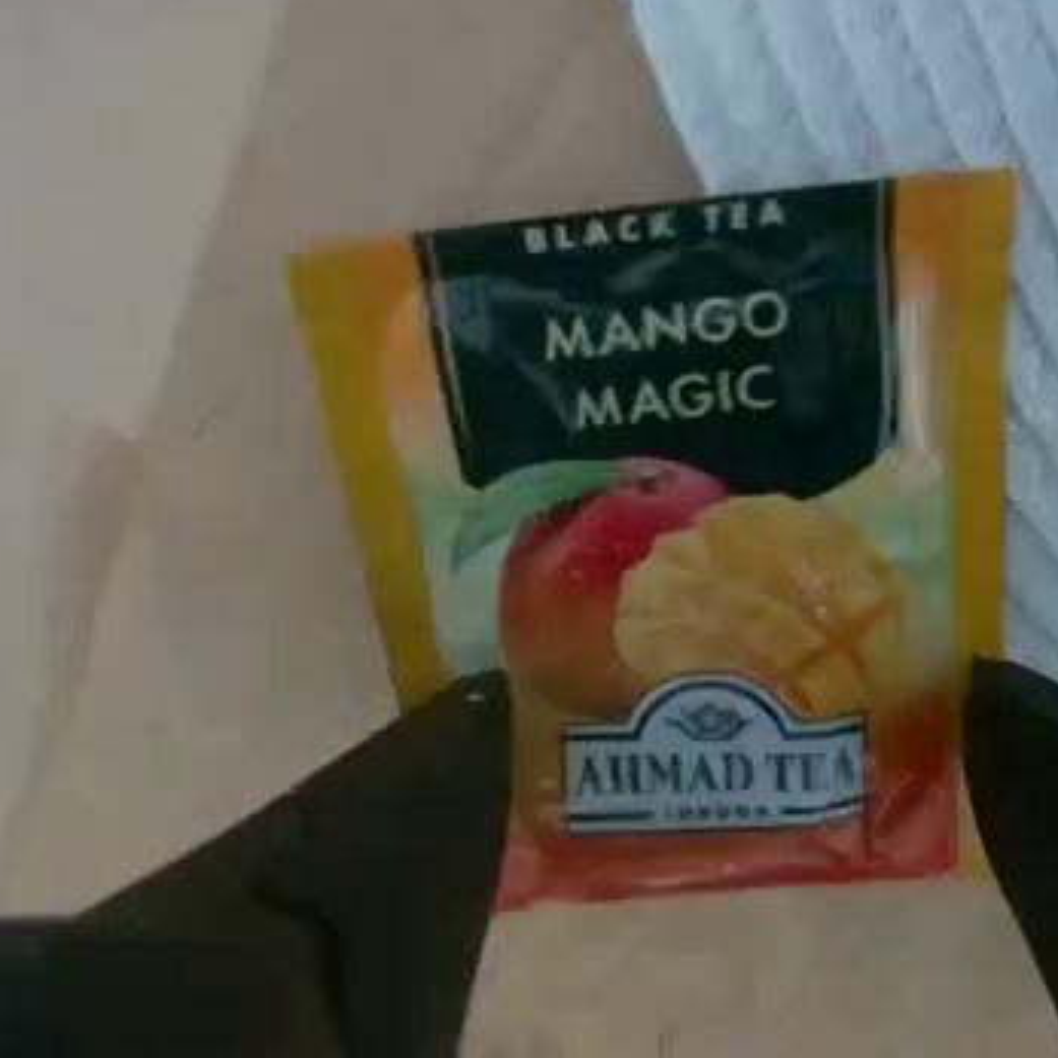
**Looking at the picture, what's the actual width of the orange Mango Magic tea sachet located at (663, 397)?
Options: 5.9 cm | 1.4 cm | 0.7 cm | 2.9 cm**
5.9 cm

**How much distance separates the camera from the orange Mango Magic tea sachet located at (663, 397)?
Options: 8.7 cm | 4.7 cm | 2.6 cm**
8.7 cm

